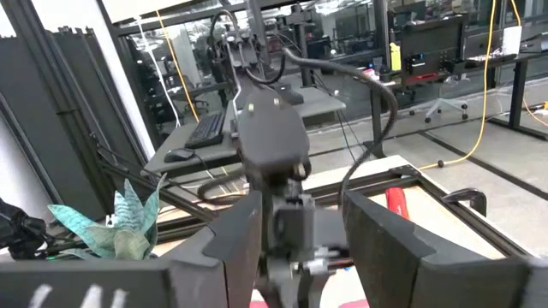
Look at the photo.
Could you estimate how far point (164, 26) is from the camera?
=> Roughly 3.25 m from the viewpoint.
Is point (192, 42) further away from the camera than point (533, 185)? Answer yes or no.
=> yes
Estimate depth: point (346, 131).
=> Somewhere near 3.63 m.
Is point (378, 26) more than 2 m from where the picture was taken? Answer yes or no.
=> yes
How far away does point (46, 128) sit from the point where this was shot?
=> 2.34 m, roughly.
